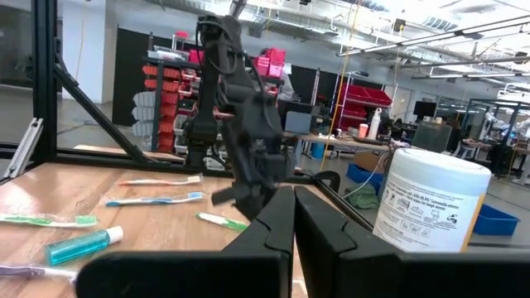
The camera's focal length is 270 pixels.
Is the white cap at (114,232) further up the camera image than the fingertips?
no

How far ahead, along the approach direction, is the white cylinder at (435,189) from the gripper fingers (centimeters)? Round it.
17

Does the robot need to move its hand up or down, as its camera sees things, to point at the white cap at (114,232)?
down

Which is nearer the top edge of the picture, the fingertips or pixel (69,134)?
pixel (69,134)

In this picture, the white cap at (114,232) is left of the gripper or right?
left

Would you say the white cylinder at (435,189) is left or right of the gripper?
right

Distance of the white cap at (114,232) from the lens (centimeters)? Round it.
40

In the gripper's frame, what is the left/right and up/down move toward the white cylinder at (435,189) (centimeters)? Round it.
right by 18, down by 9

